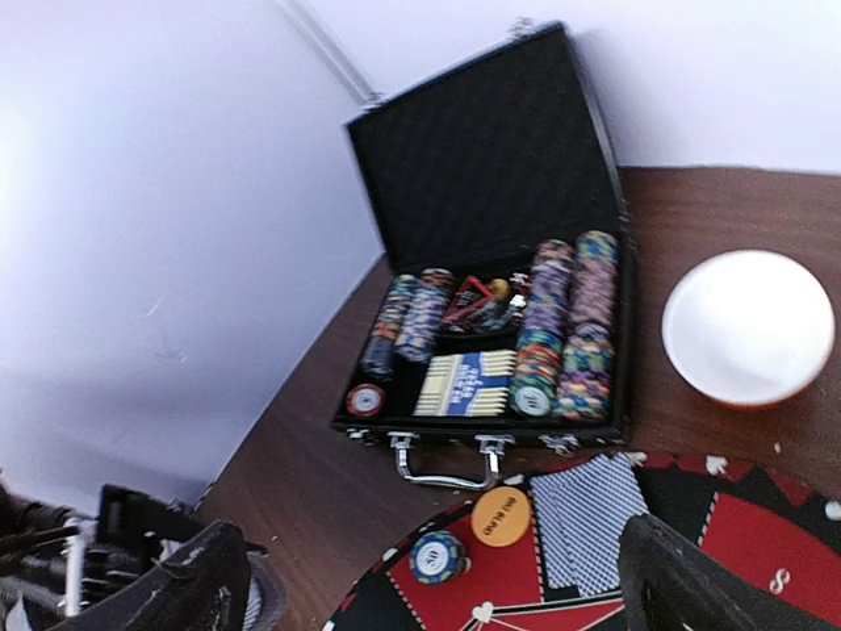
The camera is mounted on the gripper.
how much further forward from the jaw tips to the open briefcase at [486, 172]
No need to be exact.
About 412 millimetres.
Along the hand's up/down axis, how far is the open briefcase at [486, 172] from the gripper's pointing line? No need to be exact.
Up by 42 millimetres.
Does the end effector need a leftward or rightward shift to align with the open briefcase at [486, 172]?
Right.
